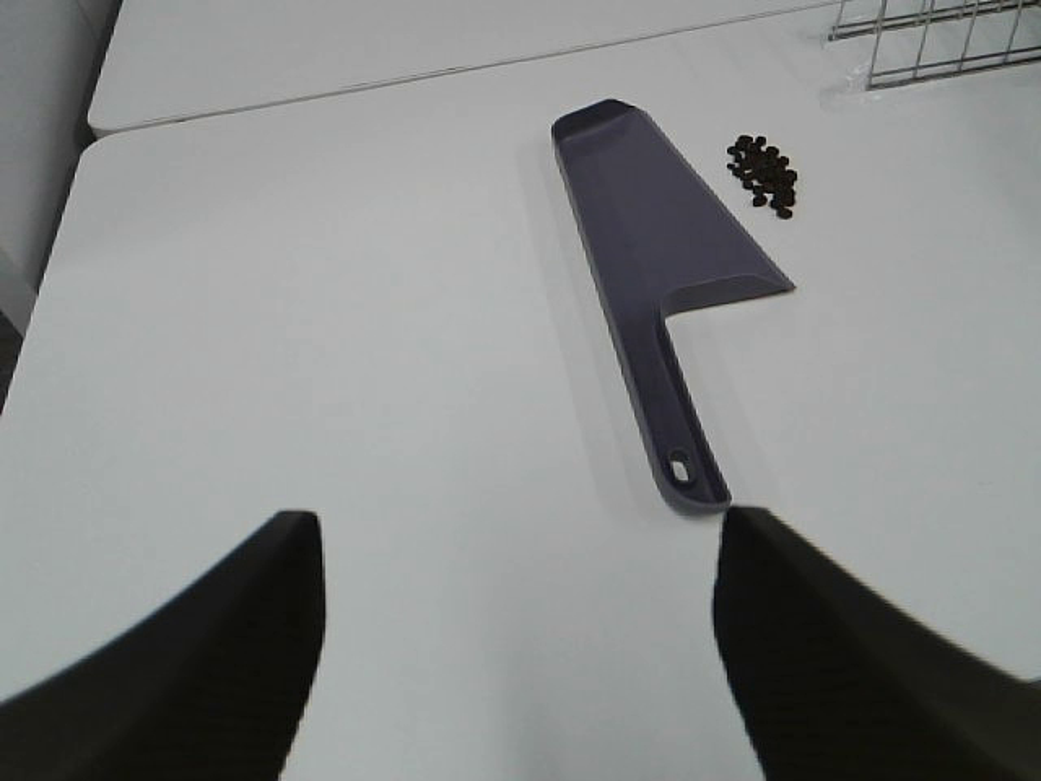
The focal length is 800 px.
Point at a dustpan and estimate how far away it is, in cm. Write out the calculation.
Position in the image: (659, 270)
Opposite edges: (608, 323), (779, 270)
Span in the image = sqrt((779 - 608)^2 + (323 - 270)^2) = 179 px
Actual span: about 11.5 cm
Distance = focal length * actual span / span in the image = 800 * 11.5 / 179 = 51.4 cm
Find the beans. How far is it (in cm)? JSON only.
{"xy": [763, 173], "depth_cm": 56.9}
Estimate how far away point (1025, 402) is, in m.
0.43
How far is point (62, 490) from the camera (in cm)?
44.7
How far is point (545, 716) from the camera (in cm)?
34.6
